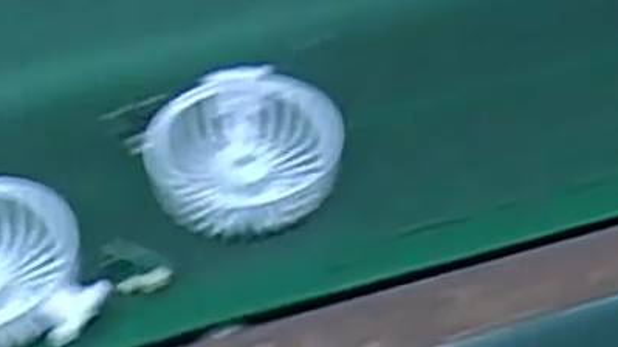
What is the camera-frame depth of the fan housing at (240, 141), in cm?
51.9
